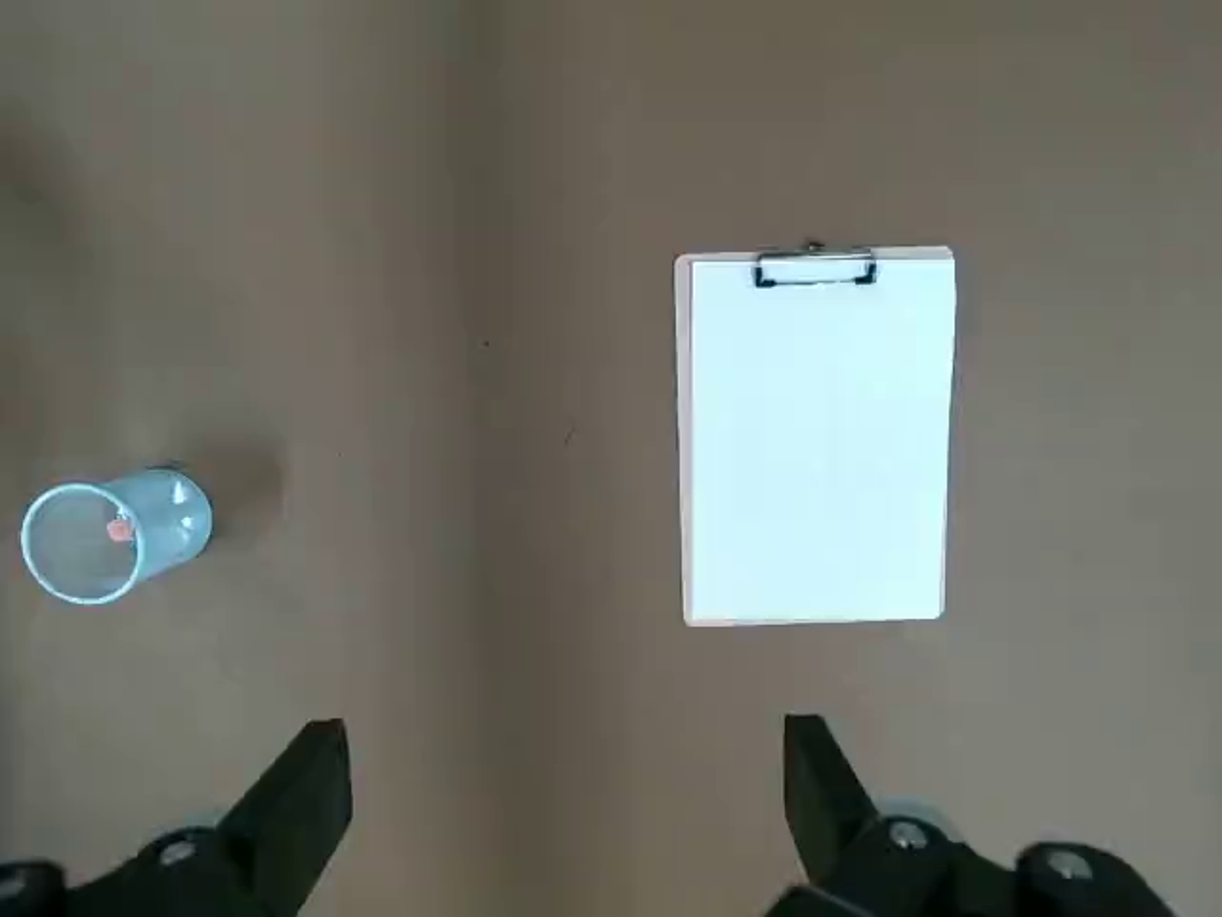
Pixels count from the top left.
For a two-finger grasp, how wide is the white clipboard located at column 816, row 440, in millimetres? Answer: About 223 mm.
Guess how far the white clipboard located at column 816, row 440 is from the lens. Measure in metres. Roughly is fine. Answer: About 0.61 m.
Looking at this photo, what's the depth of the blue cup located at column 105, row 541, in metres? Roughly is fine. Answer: About 0.58 m.
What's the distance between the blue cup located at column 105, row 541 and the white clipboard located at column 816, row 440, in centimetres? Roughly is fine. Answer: About 58 cm.
